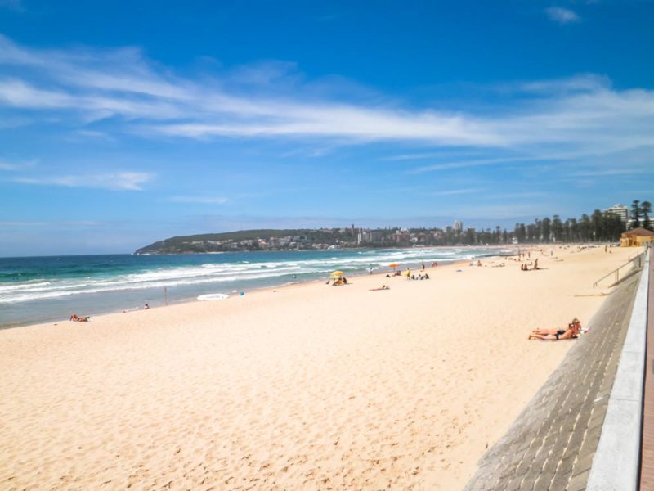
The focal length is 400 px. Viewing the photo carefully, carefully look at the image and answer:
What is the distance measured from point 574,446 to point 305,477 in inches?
114

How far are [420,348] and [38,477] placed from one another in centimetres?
784

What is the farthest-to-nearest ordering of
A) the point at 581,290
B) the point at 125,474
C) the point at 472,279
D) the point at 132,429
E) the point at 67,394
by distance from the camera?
the point at 472,279 > the point at 581,290 > the point at 67,394 > the point at 132,429 > the point at 125,474

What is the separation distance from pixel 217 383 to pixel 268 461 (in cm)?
347

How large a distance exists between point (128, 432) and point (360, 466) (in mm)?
3768

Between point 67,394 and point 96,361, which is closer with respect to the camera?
point 67,394

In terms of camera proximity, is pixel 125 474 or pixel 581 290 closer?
pixel 125 474

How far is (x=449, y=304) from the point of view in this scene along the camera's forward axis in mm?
16875

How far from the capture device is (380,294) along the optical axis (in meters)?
22.8

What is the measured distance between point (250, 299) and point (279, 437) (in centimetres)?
1887

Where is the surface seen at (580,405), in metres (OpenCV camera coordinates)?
(2.83, 1.78, 4.46)

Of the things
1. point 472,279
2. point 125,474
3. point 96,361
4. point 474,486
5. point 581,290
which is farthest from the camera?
point 472,279

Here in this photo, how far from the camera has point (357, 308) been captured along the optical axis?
17.3 m

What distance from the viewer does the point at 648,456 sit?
2.98m

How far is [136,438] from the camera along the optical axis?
6055 mm

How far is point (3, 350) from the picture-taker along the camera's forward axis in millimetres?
12938

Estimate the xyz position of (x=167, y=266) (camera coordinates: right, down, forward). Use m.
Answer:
(-31.55, 4.14, 79.56)

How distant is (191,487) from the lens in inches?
187

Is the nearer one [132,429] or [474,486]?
[474,486]

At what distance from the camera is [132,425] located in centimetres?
650

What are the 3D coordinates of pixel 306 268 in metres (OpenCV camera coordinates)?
(-3.05, 3.42, 61.00)

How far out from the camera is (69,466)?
17.7 feet

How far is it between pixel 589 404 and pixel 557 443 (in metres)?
0.82
